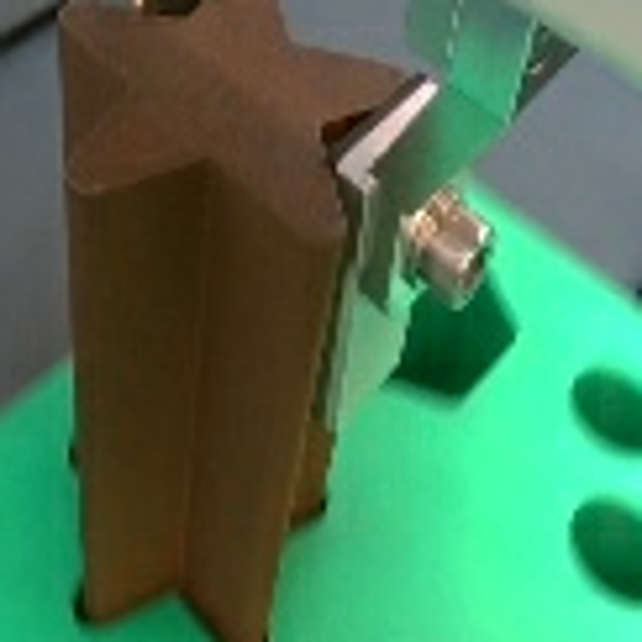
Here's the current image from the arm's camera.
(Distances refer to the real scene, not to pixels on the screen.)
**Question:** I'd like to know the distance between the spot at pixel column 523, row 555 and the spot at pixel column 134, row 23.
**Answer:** 10.5 cm

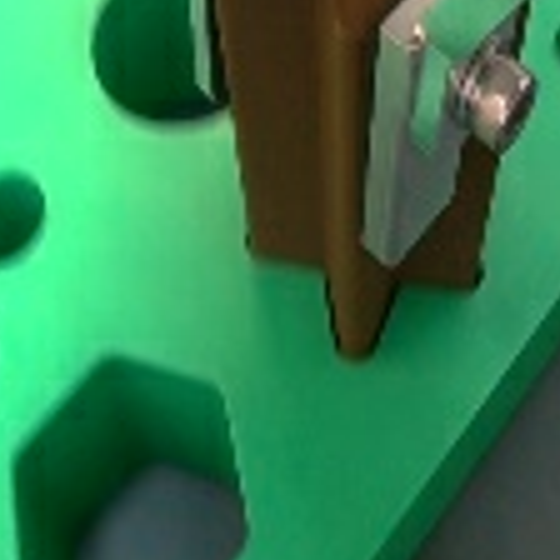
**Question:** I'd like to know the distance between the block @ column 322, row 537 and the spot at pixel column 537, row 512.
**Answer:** 7.8 cm

